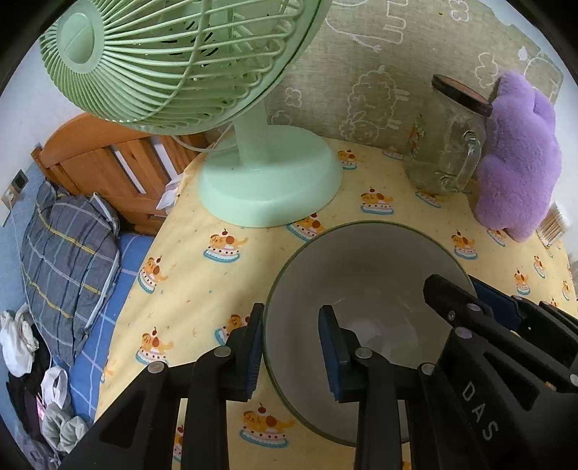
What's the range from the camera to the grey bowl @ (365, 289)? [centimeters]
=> 13.4 centimeters
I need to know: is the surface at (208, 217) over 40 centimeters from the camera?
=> no
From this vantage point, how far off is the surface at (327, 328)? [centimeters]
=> 9.5 centimeters
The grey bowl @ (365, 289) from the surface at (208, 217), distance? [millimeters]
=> 172 millimeters
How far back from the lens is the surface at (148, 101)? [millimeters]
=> 74 millimeters
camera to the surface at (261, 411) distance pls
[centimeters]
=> 13.3 centimeters
